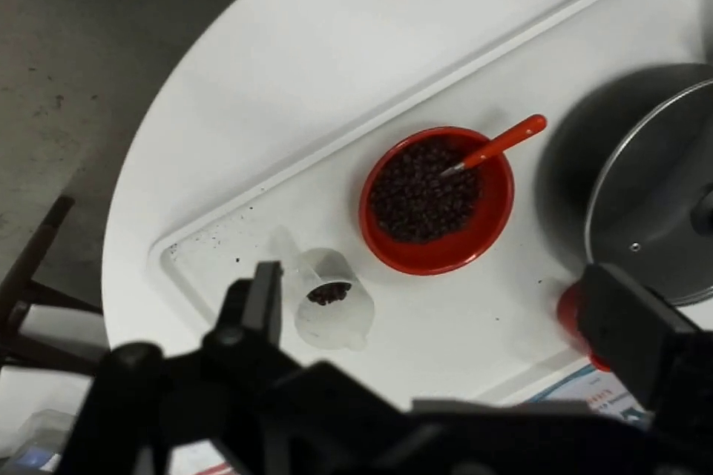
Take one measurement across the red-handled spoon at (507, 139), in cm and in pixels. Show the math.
Actual span: about 11.7 cm
Endpoints: (443, 175), (545, 118)
Span in the image = sqrt((545 - 443)^2 + (175 - 118)^2) = 117 px
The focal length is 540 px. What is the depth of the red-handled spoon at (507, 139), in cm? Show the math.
Distance from the camera = focal length * actual span / span in the image = 540 * 11.7 / 117 = 54.0 cm
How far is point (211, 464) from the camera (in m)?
0.69
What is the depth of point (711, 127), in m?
0.52
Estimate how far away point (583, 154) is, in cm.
53.7
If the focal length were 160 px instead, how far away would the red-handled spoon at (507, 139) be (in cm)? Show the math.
Distance from the camera = focal length * actual span / span in the image = 160 * 11.7 / 117 = 16.0 cm
